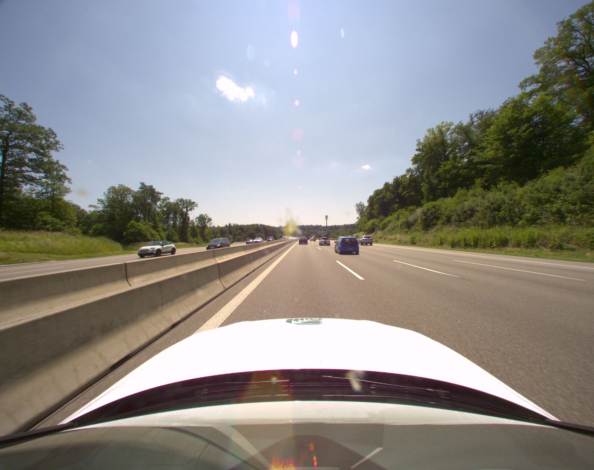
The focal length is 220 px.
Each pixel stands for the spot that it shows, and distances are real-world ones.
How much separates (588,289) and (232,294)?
9662mm

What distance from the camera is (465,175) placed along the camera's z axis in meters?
45.6

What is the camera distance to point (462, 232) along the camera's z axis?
26327mm

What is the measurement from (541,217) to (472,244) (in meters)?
5.86

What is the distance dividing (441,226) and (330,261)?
1134 inches

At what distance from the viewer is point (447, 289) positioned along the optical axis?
6073 millimetres

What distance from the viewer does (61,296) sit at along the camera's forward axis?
4.42 meters

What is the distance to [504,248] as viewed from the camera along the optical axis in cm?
2076

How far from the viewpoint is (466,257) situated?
15.2 metres

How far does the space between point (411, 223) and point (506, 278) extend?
39.3 m

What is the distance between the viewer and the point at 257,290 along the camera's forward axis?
6.34 metres

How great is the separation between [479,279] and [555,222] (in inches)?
759

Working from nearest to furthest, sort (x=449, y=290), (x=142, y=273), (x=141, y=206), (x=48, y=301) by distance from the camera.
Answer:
(x=48, y=301)
(x=449, y=290)
(x=142, y=273)
(x=141, y=206)

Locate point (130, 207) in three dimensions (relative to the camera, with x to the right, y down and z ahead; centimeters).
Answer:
(-5210, -778, 6783)

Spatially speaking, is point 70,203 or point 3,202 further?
point 70,203

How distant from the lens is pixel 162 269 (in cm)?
759

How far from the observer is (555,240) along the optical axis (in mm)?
16993

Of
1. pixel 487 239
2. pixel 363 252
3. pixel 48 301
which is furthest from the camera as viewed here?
pixel 487 239

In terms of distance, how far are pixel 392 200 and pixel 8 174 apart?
260 feet

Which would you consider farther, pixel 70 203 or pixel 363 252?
pixel 70 203

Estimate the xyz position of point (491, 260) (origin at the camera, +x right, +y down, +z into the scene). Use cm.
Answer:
(1153, 157, 1342)

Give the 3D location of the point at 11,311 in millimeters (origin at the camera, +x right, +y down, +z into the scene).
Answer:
(-4750, 1251, 3639)

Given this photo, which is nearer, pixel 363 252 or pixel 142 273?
pixel 142 273
